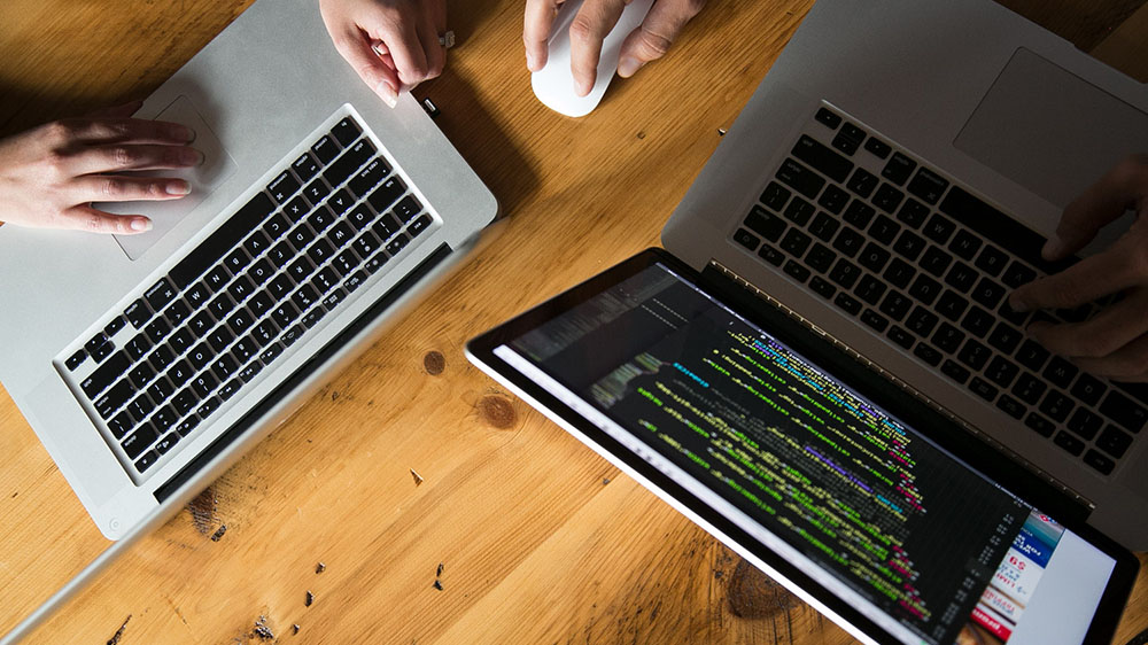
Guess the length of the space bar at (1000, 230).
about 9.1 centimetres
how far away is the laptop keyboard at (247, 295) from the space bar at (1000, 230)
about 49.9 centimetres
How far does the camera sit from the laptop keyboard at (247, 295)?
about 56.2 centimetres
